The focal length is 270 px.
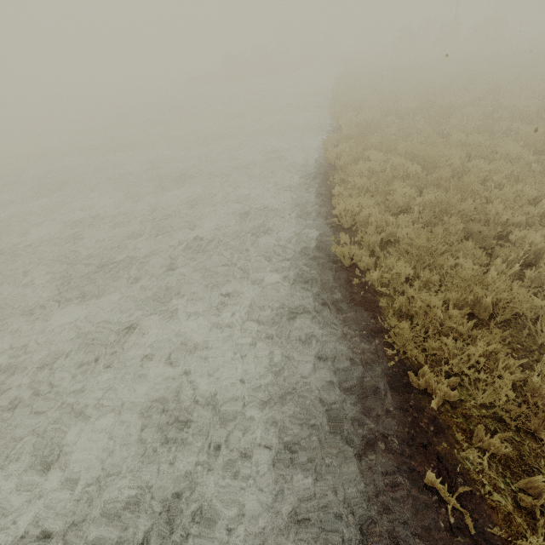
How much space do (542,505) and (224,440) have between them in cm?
302

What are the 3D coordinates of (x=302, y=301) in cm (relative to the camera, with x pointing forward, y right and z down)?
(463, 51, 50)

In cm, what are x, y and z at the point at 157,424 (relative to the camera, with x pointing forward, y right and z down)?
(344, -146, 192)

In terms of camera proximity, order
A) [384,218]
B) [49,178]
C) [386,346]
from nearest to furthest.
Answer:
[386,346] → [384,218] → [49,178]

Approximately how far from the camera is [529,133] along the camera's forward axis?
743cm

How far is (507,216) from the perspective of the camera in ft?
15.1

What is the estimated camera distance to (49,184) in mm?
11023

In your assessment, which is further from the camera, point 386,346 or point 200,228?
point 200,228

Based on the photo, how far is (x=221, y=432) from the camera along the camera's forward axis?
329 centimetres

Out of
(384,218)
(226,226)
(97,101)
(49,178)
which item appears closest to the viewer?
(384,218)

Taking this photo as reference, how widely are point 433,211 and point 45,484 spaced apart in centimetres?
779

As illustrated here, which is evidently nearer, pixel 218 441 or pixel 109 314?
pixel 218 441

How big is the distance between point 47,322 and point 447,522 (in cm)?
642

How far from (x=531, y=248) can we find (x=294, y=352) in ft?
14.2

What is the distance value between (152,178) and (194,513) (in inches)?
403

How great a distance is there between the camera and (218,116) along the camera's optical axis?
18.3 m

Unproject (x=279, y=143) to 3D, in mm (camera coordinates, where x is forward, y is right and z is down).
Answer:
(11930, 317, -5648)

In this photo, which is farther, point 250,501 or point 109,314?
point 109,314

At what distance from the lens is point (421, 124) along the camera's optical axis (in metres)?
10.5

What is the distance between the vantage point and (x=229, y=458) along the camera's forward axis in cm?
307

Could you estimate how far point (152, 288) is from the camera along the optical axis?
5406 mm
